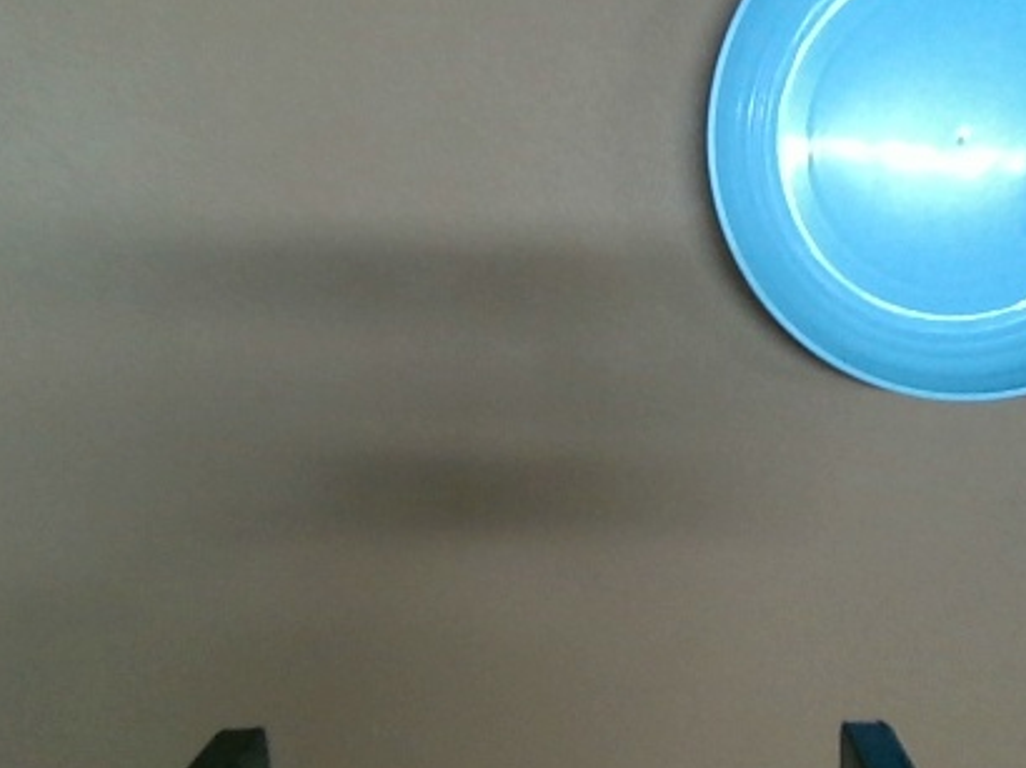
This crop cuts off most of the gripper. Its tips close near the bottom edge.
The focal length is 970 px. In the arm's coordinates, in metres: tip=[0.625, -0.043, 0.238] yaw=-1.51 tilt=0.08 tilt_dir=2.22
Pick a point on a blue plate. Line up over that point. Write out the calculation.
Blue plate: pixel (984, 98)
Going straight down, the gripper lands at: (629, 434)
Error right in the picture ≈ 0.137 m
Error up in the picture ≈ 0.131 m
Picture right, in the arm's axes = (cos(yaw), sin(yaw)) = (cos(-1.51), sin(-1.51)) = (0.061, -0.998)
Picture up, in the arm's axes = (-sin(yaw), cos(yaw)) = (0.998, 0.061)
Move = error right · picture right + error up · picture up = 0.137 · (0.061, -0.998) + 0.131 · (0.998, 0.061) = (0.139, -0.129) m
Target = tip + move = (0.625, -0.043) + (0.139, -0.129) = (0.764, -0.172) m
Distance to move = √(0.139² + (-0.129)²) = 0.190 m
Lined up before moving (within 0.02 m)? 0.190 ≥ 0.02, so no
